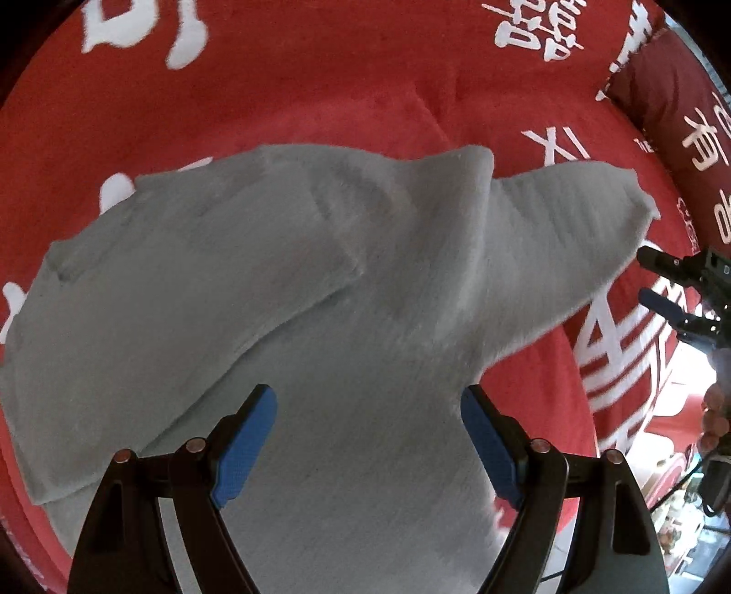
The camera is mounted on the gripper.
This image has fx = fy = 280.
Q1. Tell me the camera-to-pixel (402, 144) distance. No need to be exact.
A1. 189 millimetres

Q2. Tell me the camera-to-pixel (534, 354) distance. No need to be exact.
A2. 164 millimetres

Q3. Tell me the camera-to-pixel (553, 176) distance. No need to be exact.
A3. 190 millimetres

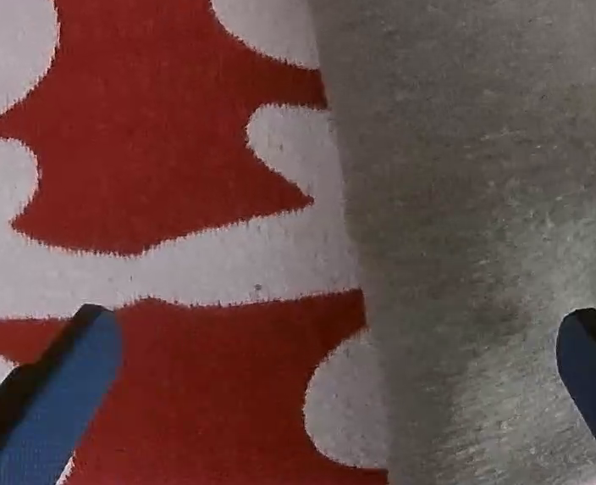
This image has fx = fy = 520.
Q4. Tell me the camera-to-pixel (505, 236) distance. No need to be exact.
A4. 106 millimetres

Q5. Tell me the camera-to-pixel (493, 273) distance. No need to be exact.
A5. 105 millimetres

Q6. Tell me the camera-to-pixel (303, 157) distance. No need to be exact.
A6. 139 millimetres

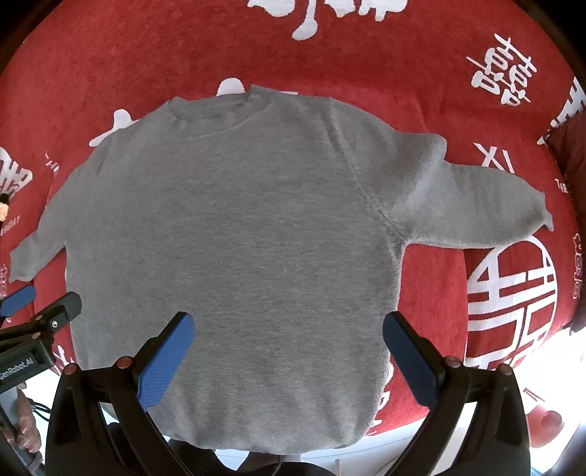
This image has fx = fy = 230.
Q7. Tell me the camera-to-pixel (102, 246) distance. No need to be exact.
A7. 202 millimetres

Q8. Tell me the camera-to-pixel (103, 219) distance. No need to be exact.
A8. 207 millimetres

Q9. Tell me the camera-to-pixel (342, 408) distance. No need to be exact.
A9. 183 millimetres

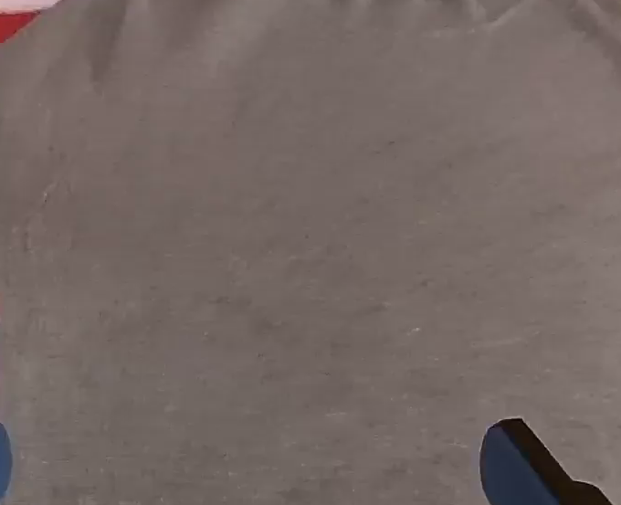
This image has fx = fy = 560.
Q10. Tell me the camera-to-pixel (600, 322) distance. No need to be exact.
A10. 217 millimetres

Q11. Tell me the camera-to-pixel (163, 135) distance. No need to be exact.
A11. 242 millimetres

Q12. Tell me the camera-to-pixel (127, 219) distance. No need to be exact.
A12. 229 millimetres

